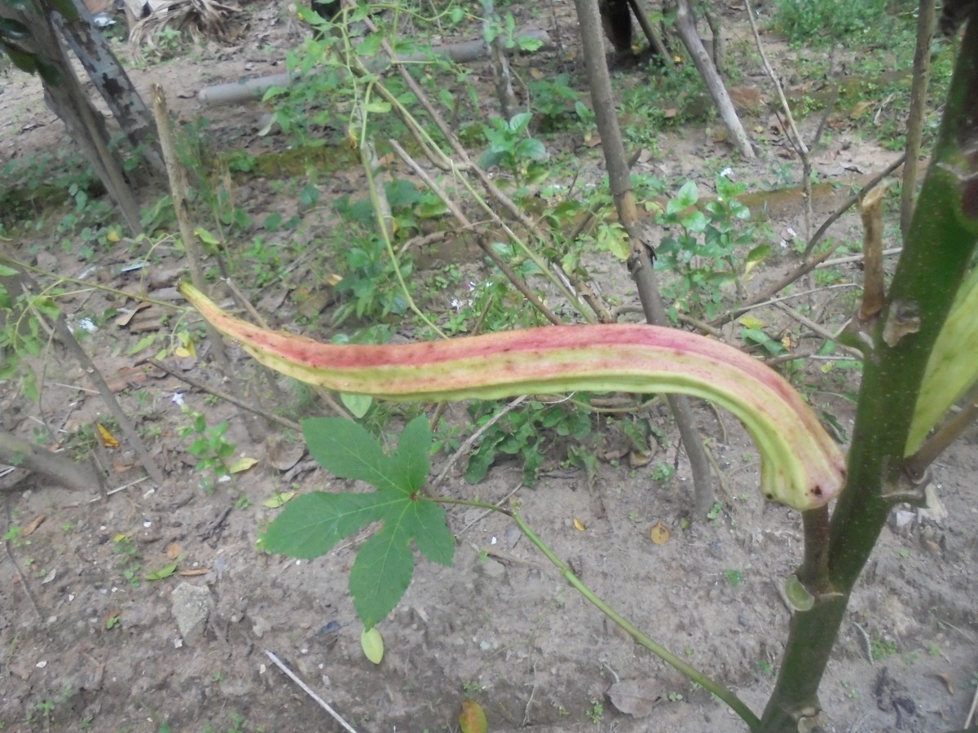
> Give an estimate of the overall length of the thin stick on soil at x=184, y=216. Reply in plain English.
It comes to about 44 cm.
